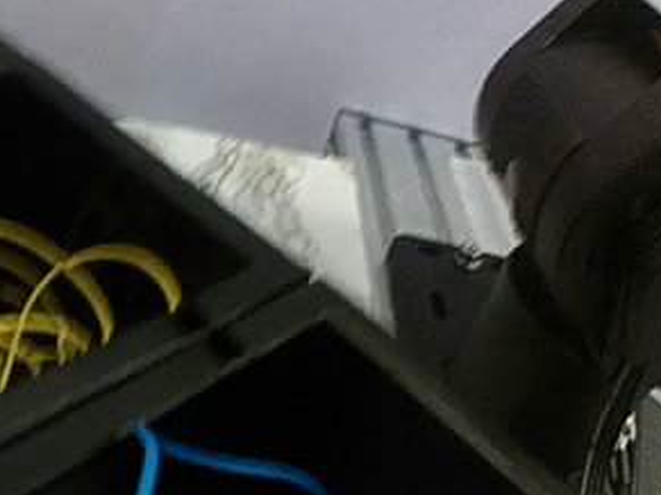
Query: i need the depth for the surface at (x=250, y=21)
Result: approximately 0.387 m
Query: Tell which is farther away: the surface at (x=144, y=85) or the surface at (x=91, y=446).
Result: the surface at (x=144, y=85)
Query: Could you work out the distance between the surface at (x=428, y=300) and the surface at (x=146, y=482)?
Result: approximately 0.187 m
